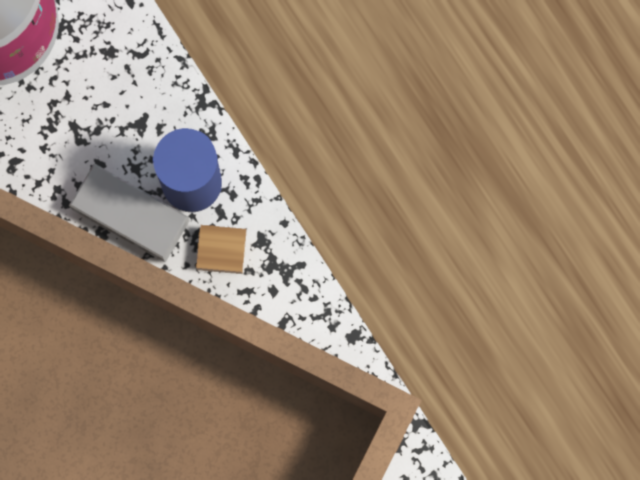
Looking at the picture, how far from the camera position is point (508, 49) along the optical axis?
2155mm

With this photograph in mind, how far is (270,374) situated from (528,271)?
78.6cm

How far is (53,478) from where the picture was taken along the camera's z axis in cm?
136.6

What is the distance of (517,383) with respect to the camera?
2125 millimetres

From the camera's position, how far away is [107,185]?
4.485ft

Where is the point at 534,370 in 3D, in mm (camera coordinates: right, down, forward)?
(166, 101, 2127)

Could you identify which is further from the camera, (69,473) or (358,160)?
(358,160)

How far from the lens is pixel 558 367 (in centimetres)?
212.7

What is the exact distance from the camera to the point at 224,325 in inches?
51.31

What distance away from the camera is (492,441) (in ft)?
6.956

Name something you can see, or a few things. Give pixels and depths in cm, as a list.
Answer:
- cylinder (188,169): 130.6 cm

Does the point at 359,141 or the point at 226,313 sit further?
the point at 359,141

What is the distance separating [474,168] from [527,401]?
186 mm

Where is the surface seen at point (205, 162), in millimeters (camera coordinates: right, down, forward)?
(-54, -37, 1306)

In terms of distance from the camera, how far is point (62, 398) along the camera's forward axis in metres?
1.371

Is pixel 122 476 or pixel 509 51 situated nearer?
pixel 122 476

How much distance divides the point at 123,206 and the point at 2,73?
0.089 m

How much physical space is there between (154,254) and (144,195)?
0.030 metres
